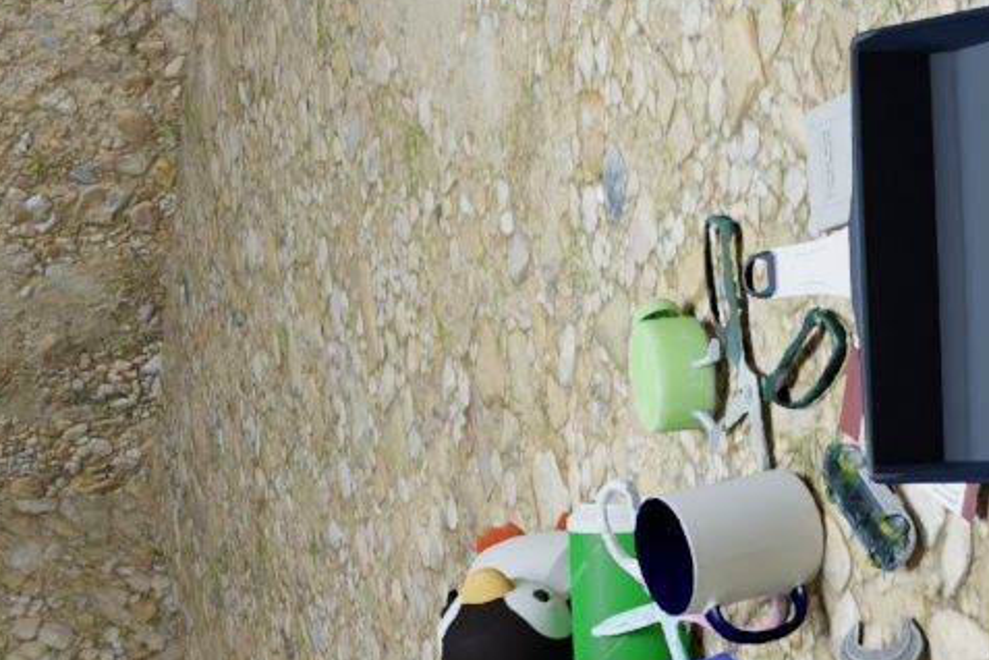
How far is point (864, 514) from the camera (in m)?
1.121
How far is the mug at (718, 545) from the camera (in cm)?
122.2
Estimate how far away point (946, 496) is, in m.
1.096
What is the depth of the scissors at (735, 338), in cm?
125.5
